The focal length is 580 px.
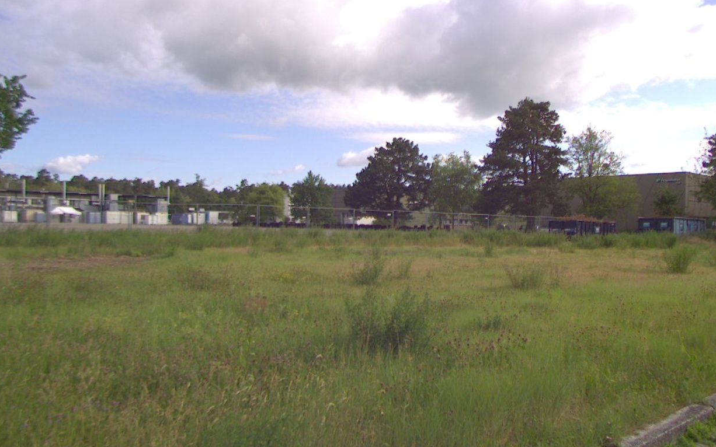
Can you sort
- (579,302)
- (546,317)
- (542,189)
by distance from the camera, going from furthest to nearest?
(542,189) > (579,302) > (546,317)

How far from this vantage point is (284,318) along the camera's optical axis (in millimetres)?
8080

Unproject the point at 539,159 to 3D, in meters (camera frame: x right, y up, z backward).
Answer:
(24.77, 8.38, -79.20)

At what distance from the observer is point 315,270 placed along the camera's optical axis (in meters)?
15.2

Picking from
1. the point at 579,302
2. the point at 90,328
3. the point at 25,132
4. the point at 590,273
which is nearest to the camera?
the point at 90,328

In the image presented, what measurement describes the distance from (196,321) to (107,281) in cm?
500

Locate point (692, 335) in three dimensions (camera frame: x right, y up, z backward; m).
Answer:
(3.98, -1.28, -6.86)

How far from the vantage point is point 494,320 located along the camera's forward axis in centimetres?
764

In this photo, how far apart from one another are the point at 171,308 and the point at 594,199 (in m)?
79.2

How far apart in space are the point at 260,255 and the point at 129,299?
10.9 metres

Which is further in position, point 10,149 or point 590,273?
point 10,149

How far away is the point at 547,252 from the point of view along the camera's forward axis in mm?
26170

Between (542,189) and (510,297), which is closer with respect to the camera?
(510,297)

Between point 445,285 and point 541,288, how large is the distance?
204 cm

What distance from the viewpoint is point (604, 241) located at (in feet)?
101

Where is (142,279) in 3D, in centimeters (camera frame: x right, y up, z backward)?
(-432, -108, -1165)

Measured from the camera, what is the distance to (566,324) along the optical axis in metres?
7.79

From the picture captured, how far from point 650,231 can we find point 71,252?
101 feet

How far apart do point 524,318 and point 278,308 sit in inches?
133

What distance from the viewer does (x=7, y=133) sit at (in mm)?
20839

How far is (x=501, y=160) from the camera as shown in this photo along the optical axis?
79.2m

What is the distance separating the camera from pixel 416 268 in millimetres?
16350

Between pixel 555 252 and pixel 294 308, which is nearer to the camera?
pixel 294 308
